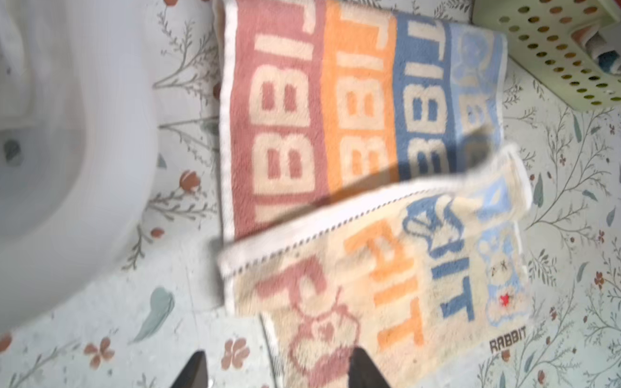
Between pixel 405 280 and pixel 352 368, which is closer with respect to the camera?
pixel 352 368

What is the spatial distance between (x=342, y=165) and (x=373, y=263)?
6.7 centimetres

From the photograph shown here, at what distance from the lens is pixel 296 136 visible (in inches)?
8.04

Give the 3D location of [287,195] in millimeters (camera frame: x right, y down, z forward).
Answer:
(-16, 1, 200)

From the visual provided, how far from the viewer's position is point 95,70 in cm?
6.4

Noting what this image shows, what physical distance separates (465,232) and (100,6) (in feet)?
0.927

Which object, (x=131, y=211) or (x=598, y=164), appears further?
(x=598, y=164)

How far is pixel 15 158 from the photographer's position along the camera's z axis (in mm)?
131

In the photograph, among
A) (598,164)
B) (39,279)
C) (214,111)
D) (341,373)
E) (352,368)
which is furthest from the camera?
(598,164)

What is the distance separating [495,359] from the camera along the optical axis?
0.292 m

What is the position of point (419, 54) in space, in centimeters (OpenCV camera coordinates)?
(8.3, -10.1, 25.4)

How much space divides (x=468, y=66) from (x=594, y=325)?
30.0cm

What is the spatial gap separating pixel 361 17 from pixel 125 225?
0.208 m

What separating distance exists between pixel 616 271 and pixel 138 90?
52.9 cm

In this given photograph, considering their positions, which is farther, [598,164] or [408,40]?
[598,164]

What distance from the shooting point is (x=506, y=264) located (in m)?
0.303

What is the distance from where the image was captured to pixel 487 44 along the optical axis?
295 mm

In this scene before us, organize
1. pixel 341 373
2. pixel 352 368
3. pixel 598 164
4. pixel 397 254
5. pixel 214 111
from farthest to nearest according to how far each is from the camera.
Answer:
pixel 598 164 > pixel 397 254 > pixel 341 373 > pixel 214 111 > pixel 352 368

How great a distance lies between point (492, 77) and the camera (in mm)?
303

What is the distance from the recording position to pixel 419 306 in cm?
25.0

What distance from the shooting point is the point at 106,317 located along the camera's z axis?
5.76 inches

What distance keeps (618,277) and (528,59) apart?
0.270 metres

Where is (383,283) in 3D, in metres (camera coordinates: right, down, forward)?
(0.050, 0.059, 0.232)
